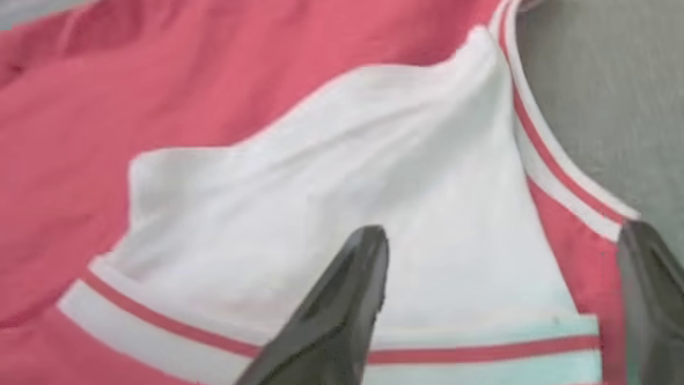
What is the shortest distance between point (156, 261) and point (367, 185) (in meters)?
0.069

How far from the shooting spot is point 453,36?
8.88 inches

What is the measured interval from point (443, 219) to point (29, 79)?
26.5 cm

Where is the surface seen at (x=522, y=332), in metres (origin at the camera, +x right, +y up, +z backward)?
(0.043, -0.035, -0.134)

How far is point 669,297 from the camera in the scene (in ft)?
0.257

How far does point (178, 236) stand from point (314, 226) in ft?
0.156

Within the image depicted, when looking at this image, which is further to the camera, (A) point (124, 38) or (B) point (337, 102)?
(A) point (124, 38)

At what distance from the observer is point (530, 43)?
0.218 meters

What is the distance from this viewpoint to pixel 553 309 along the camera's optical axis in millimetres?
136

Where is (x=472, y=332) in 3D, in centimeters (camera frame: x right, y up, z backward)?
(3.2, -3.5, -14.0)

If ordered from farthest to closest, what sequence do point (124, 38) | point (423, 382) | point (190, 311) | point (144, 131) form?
point (124, 38) → point (144, 131) → point (190, 311) → point (423, 382)

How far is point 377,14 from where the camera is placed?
0.795 feet

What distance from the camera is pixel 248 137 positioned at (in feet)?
0.765

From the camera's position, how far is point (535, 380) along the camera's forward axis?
12.7 cm

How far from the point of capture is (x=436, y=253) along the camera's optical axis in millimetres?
157

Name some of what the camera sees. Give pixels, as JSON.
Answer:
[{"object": "white panel", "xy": [354, 221]}]

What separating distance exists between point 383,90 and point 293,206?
53 mm

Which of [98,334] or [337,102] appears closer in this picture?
[98,334]
